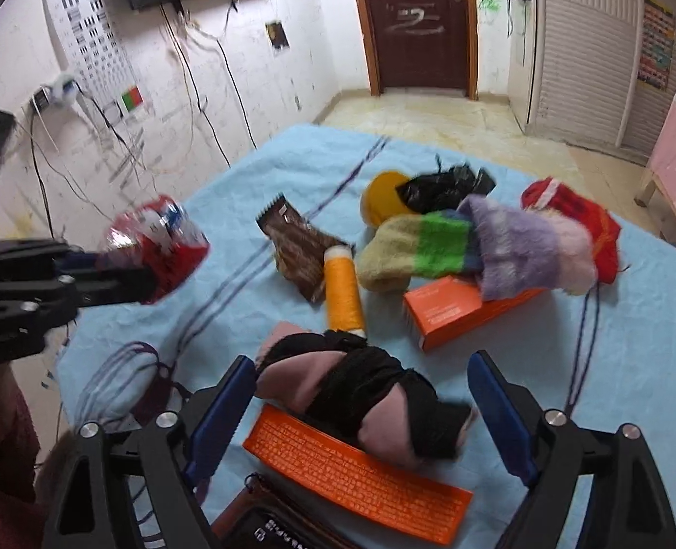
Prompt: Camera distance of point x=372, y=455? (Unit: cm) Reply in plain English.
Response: I'd estimate 9.5 centimetres.

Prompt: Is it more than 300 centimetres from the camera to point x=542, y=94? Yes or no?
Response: No

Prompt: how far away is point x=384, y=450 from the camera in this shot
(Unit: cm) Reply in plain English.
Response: Its depth is about 9.0 centimetres.

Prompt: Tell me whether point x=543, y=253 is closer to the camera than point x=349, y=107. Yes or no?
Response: Yes

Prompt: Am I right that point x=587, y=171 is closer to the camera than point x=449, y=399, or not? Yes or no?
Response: No

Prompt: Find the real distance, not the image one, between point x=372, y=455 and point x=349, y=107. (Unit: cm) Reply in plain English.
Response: My estimate is 250.4 centimetres.

